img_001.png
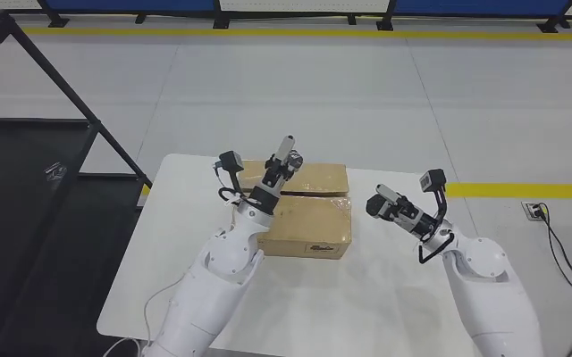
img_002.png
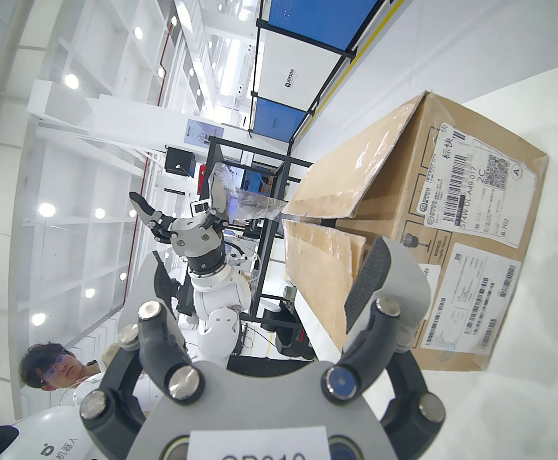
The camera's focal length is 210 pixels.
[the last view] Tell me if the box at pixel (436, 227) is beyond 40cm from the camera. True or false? false
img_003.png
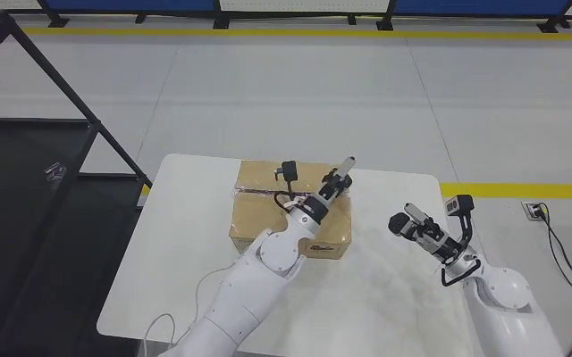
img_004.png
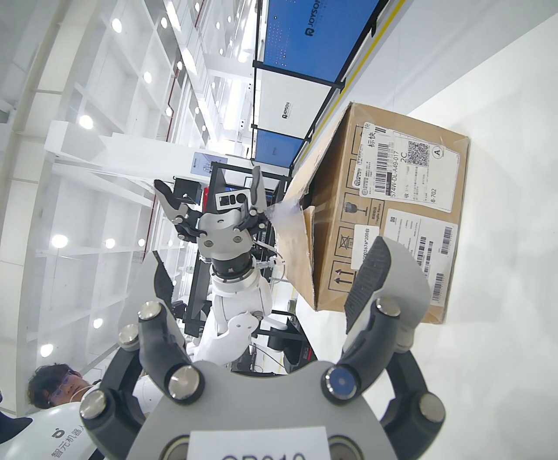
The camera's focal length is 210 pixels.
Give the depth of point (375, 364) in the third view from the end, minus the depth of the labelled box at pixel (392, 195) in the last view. -17cm
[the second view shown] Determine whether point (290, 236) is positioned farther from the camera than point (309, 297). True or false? true
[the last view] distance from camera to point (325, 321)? 61cm
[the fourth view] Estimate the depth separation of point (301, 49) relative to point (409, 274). 204cm
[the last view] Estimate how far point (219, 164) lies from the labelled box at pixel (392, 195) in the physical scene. 92cm
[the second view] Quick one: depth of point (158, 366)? 6cm
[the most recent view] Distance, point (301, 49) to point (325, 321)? 272cm
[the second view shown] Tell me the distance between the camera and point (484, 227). 18cm
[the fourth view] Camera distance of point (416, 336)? 29cm
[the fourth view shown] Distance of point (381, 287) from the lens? 8cm
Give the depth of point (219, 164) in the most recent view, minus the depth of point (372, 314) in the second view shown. 95cm
